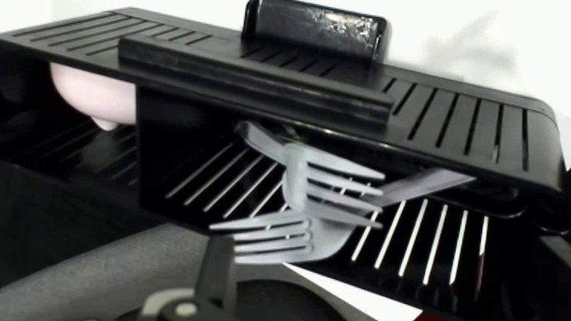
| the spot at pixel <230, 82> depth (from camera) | 9 inches |
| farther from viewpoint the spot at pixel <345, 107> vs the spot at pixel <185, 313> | the spot at pixel <345, 107> |
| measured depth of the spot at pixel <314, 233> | 8 inches |
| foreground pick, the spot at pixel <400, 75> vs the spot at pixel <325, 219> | the spot at pixel <325, 219> |
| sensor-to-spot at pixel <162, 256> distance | 24 inches |
